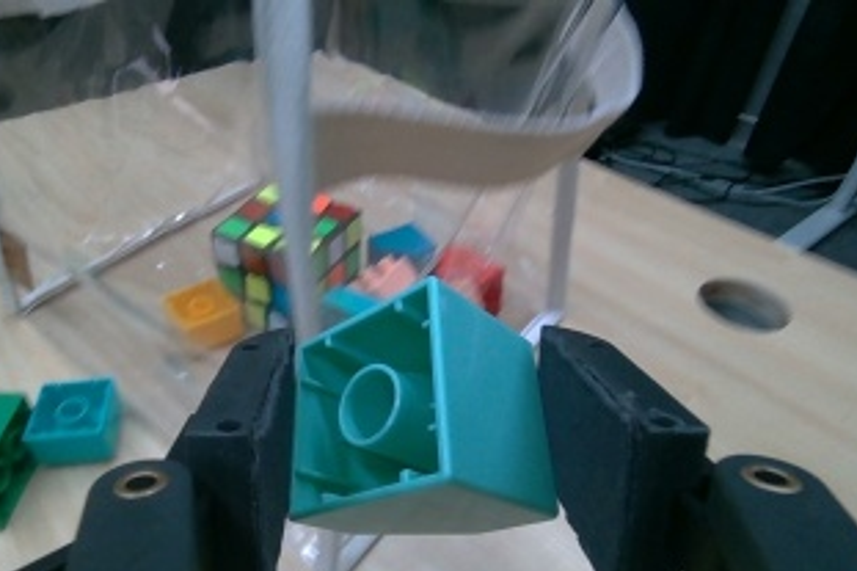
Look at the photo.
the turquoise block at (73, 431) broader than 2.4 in no
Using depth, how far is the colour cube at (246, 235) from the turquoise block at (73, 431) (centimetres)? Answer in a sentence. distance from the colour cube at (246, 235) to the turquoise block at (73, 431) is roughly 11.9 cm
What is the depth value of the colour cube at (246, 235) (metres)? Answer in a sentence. In camera coordinates, the colour cube at (246, 235) has a depth of 0.296 m.
